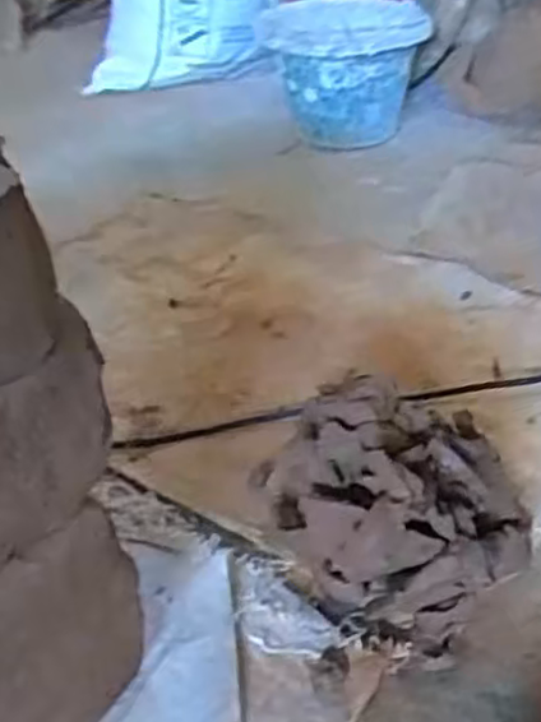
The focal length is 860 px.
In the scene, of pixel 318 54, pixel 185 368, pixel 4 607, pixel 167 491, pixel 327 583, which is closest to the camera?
pixel 4 607

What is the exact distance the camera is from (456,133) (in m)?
1.28

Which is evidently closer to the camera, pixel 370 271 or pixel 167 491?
pixel 167 491

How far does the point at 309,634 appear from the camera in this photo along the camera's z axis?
60.1cm

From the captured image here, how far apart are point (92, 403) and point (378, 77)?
0.88 meters

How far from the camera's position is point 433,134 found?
4.171 ft

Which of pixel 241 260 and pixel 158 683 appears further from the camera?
pixel 241 260

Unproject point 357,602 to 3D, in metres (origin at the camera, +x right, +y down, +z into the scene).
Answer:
(0.064, 0.178, 0.618)

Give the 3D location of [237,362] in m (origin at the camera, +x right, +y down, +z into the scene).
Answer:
(-0.031, 0.004, 0.887)

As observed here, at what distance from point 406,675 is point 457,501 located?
0.13 meters

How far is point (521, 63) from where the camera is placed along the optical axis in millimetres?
1331

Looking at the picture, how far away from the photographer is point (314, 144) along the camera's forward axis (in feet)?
4.25

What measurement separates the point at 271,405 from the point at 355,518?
0.926ft

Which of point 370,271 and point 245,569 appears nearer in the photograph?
point 245,569

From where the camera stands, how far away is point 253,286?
965 mm

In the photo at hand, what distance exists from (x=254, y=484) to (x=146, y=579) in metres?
0.12

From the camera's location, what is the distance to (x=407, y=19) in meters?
1.27

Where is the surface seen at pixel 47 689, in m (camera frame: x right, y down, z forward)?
(-0.131, 0.195, 0.510)

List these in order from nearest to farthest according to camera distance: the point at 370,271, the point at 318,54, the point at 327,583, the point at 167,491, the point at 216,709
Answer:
1. the point at 216,709
2. the point at 327,583
3. the point at 167,491
4. the point at 370,271
5. the point at 318,54

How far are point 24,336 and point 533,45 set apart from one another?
3.885 ft

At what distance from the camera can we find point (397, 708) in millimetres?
552

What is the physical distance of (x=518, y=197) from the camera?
101.0cm

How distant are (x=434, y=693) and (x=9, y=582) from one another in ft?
0.94
